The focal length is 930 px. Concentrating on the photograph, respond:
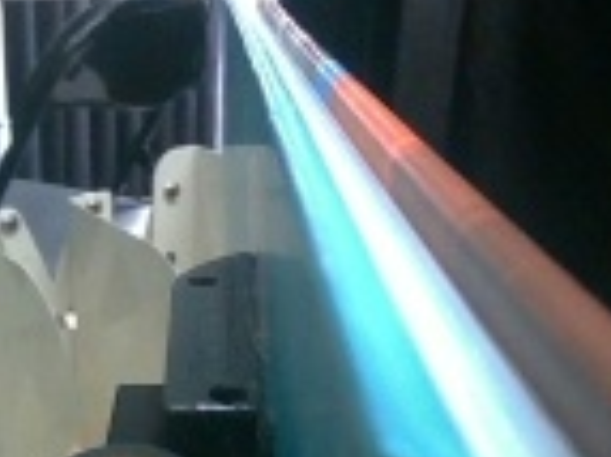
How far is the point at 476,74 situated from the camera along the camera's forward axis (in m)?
1.78

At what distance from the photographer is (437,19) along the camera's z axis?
1.77 meters

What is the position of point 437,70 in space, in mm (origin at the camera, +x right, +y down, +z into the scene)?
(243, -293, 1805)

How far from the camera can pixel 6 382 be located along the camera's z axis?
1.237 ft

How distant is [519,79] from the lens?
5.590 feet

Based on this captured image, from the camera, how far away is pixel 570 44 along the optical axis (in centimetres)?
161.6

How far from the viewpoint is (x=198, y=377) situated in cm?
9.8

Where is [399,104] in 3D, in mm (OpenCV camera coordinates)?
(172, -230, 1798)

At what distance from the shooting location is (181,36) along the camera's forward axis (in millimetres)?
1245

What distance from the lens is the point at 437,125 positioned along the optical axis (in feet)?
6.04

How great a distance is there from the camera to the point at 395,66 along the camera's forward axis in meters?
1.77

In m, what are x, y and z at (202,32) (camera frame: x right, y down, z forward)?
(-0.144, -0.268, 1.291)
